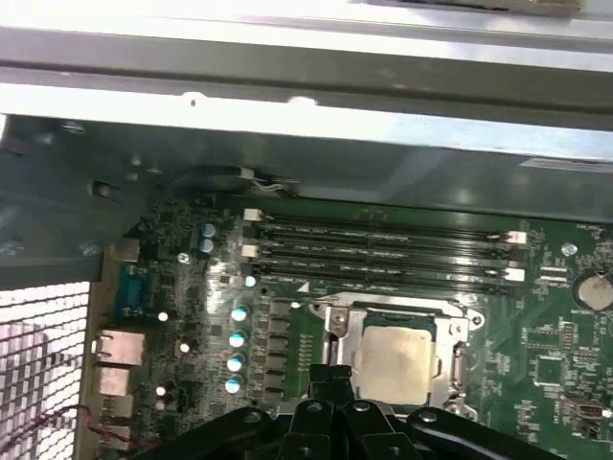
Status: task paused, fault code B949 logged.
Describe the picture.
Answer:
A black gripper reaches into an open metal computer case with a motherboard inside.
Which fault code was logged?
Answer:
The logged fault code is B949.
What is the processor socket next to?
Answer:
The processor socket is next to the long, dark memory slots.
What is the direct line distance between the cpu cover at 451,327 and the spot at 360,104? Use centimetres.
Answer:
17.6 cm.
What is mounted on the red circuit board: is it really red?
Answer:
Green
